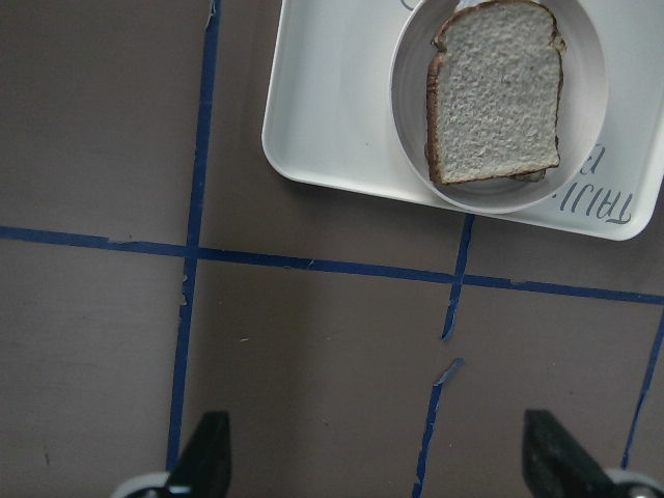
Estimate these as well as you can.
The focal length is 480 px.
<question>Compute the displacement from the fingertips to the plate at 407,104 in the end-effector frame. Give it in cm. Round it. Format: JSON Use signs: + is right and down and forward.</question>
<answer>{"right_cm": 5, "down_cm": -15, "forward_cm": 27}</answer>
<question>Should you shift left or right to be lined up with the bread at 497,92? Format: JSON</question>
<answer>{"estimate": "right"}</answer>
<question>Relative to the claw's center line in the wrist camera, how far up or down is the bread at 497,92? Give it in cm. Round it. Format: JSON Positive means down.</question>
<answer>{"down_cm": -16}</answer>
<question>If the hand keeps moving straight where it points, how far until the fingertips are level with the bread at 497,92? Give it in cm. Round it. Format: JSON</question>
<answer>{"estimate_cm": 25}</answer>
